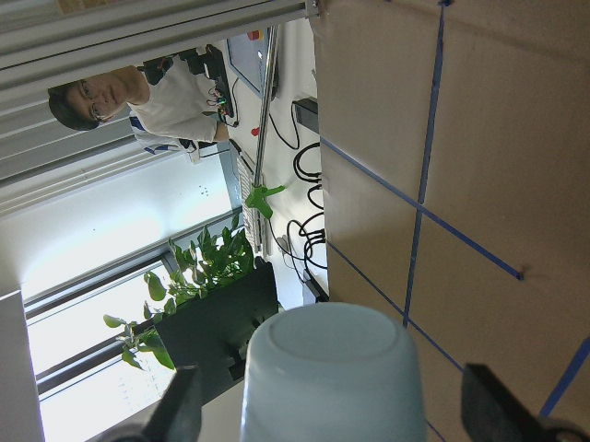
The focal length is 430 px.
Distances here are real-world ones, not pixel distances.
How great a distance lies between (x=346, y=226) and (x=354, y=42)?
335mm

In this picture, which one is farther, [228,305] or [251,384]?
[228,305]

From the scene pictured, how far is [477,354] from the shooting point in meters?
0.601

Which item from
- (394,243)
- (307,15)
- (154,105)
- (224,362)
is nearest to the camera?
(307,15)

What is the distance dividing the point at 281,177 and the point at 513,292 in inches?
29.76

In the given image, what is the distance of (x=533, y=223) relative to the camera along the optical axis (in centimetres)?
43.0

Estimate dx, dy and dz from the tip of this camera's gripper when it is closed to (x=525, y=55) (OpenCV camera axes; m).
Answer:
(0.184, -0.200, 0.206)

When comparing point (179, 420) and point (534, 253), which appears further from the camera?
point (534, 253)

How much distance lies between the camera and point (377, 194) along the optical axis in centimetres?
65.6

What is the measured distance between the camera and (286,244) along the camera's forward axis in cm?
135.6

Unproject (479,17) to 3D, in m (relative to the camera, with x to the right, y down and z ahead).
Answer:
(0.166, -0.186, 0.388)

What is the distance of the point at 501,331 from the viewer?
538 mm

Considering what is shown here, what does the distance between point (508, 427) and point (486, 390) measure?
0.046 feet

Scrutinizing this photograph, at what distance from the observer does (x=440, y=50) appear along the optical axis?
1.451 feet

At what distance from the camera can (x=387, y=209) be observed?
0.647 m

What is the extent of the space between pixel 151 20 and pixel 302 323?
1.474ft

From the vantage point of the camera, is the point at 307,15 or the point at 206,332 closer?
the point at 307,15

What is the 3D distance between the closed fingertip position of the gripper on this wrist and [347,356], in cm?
3.4

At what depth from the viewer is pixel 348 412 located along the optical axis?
12.2 cm

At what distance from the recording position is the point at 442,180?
516mm

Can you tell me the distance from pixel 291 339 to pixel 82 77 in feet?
1.469

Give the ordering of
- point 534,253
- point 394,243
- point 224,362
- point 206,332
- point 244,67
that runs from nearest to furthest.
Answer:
point 534,253
point 394,243
point 244,67
point 206,332
point 224,362

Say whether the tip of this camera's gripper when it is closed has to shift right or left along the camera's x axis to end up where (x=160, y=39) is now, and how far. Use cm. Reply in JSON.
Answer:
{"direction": "left", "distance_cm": 16.7}

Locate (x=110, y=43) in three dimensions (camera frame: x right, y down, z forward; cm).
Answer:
(-20.3, -19.3, 46.5)

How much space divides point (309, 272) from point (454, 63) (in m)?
0.884

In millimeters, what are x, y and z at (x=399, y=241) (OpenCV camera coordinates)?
(157, 32, 655)

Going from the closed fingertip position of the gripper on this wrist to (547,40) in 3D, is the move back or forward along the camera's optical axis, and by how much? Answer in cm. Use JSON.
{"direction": "forward", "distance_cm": 18.5}
